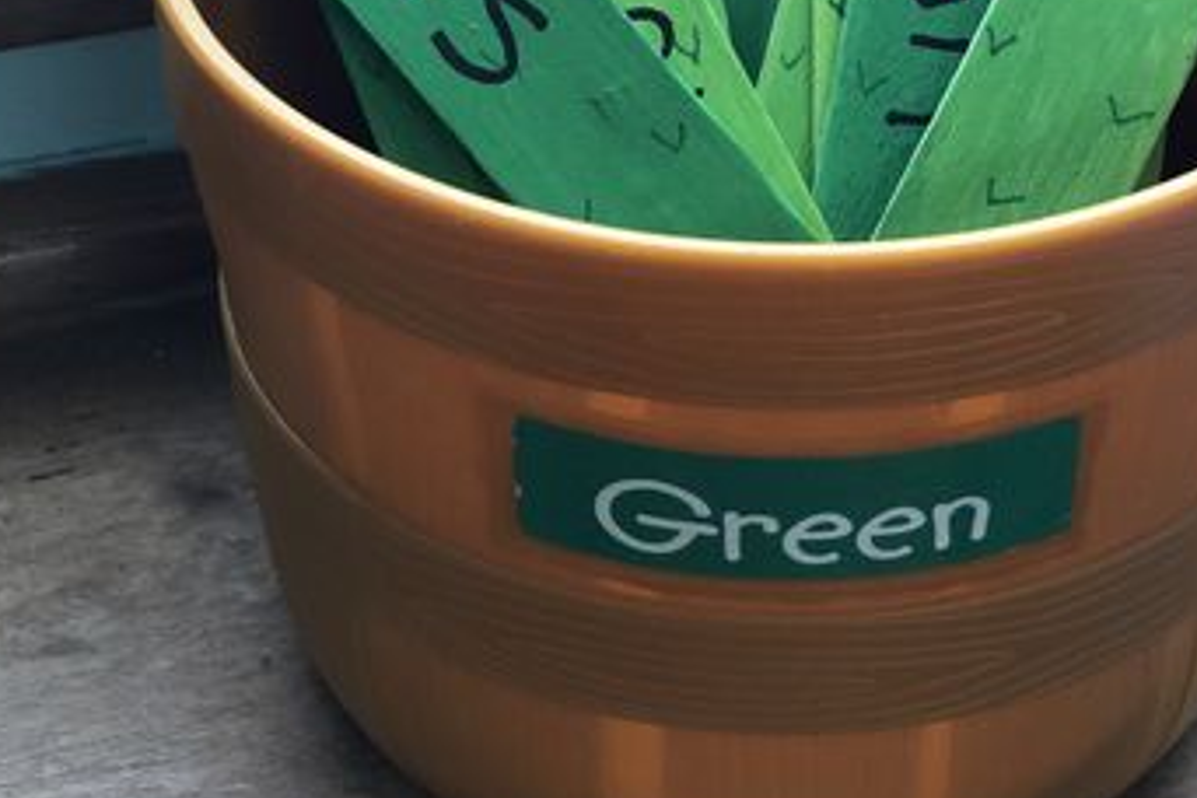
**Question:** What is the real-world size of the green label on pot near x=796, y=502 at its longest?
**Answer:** About 5.4 cm.

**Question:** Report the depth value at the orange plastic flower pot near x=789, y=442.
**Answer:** Around 37.5 cm.

